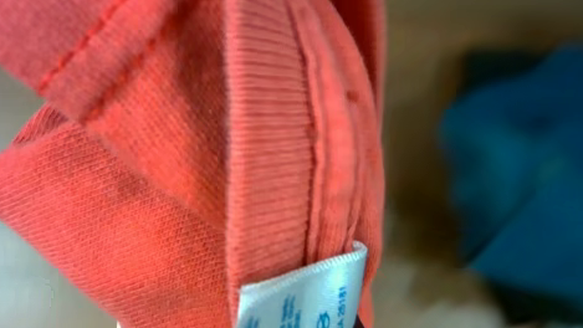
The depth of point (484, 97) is 0.327 meters.
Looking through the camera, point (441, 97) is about 0.399 meters away.
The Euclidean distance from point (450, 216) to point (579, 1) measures 0.257 meters.
